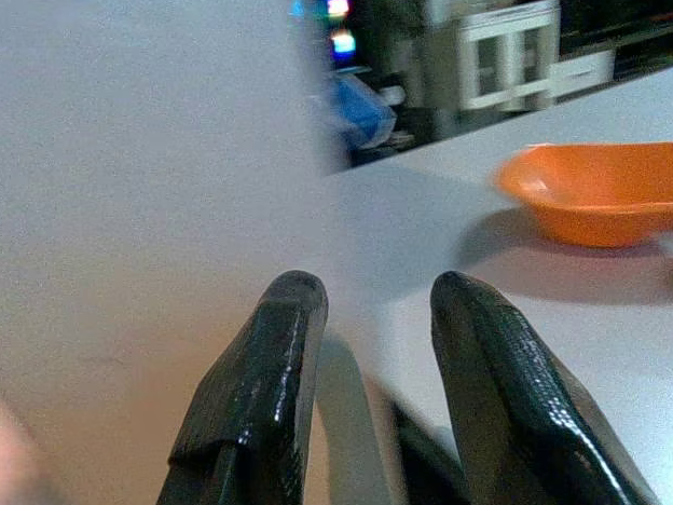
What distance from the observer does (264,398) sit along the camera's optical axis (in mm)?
62

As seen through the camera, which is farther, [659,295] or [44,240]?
[659,295]

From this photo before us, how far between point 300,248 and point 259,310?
4.9 cm

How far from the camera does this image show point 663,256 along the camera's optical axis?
1.152ft

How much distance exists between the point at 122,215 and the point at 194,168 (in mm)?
20

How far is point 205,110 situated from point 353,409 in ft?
0.342

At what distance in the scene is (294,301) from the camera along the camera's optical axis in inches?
3.21

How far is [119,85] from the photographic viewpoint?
0.097 metres

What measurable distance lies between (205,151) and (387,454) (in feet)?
0.421

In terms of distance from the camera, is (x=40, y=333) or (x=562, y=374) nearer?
(x=562, y=374)

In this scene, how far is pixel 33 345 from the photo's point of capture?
10.6 centimetres

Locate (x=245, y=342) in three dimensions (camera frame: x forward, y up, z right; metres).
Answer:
(0.071, -0.015, -0.015)

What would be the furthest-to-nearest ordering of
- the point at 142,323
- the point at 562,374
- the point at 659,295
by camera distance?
the point at 659,295 > the point at 142,323 > the point at 562,374

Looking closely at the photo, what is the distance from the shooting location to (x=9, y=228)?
0.096 meters

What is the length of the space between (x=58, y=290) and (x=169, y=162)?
0.132 ft

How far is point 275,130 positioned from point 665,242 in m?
0.391

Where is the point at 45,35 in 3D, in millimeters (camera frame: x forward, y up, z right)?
(89, 44, -59)

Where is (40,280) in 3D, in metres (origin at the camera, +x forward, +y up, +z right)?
(0.102, -0.006, -0.068)

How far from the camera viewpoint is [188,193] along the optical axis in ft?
0.359

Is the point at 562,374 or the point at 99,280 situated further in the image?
the point at 99,280

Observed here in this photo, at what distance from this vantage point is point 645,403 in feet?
0.765

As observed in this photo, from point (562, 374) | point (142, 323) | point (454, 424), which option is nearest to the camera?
point (562, 374)

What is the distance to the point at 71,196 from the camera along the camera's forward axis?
0.326 ft
